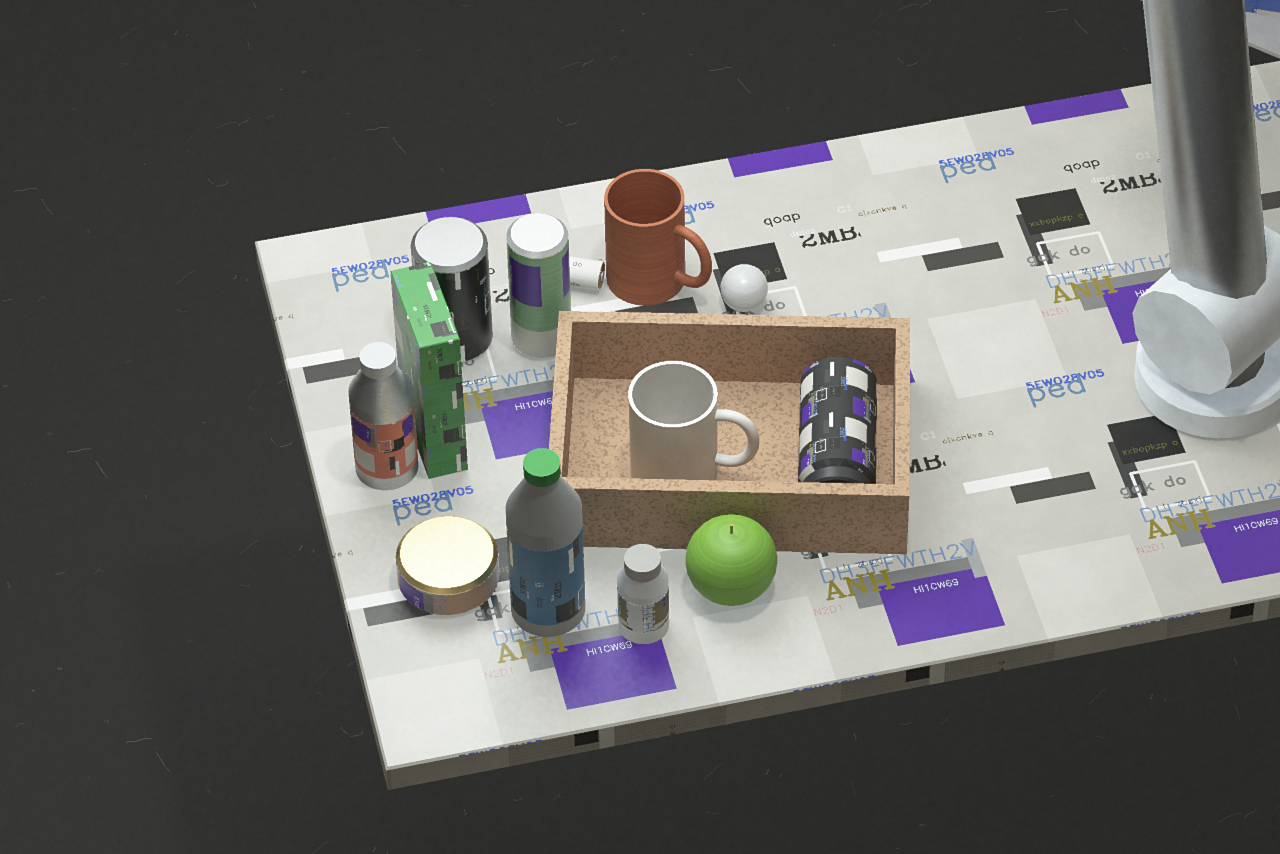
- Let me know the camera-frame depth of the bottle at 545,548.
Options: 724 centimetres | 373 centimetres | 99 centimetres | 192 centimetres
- 373 centimetres
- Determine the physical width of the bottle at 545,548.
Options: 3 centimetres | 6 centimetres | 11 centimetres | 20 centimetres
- 6 centimetres
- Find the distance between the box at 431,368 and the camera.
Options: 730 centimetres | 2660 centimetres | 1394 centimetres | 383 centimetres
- 383 centimetres
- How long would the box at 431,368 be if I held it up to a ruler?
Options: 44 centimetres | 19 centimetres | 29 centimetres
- 19 centimetres
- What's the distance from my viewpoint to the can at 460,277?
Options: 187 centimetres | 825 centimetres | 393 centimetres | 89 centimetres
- 393 centimetres
